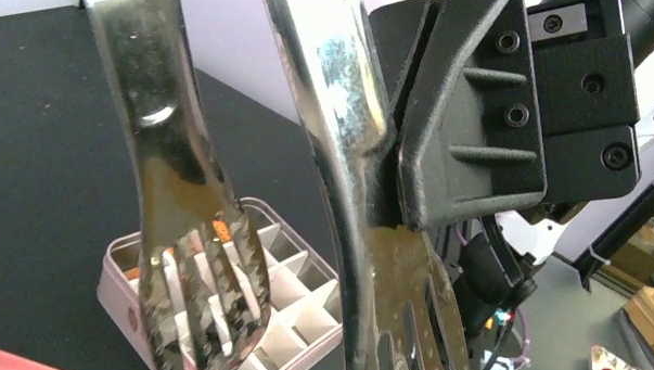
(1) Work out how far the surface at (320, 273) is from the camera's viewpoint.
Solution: 51 centimetres
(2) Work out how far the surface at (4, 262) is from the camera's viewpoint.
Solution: 43 centimetres
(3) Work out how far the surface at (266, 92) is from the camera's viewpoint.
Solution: 89 centimetres
